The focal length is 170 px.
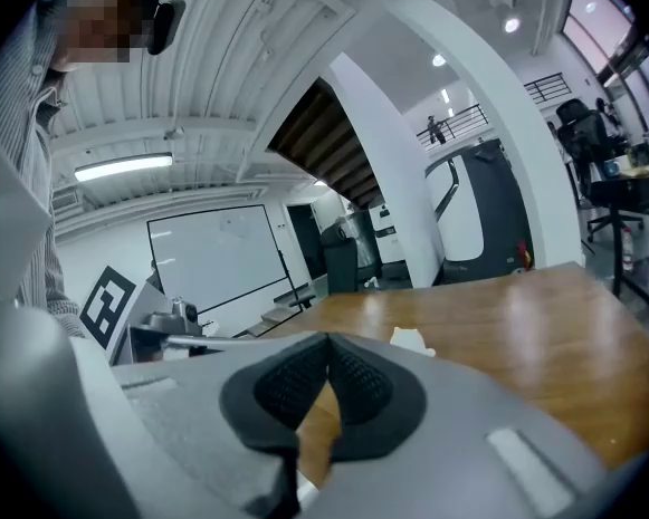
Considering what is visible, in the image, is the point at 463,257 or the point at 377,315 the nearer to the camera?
the point at 377,315

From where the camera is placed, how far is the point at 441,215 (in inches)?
43.88

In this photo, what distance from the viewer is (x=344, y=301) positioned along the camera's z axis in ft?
2.353

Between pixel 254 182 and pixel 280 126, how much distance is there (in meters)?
1.205

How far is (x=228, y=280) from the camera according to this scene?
55.03 inches

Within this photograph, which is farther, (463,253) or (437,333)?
(463,253)

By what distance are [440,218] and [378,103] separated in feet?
6.016

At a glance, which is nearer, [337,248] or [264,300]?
[337,248]

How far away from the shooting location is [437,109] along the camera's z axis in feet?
11.647

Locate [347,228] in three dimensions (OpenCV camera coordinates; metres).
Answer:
(0.333, -0.443, 2.345)

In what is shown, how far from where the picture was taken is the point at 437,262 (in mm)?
1459

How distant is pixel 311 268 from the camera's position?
386.7 centimetres

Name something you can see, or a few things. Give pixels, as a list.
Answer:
- table [527, 322]

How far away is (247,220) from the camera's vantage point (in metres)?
1.619

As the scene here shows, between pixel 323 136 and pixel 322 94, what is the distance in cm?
63.4

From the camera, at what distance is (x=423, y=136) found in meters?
4.442

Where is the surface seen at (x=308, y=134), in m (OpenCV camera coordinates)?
(-0.222, -1.687, 1.937)

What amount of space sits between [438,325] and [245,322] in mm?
3033
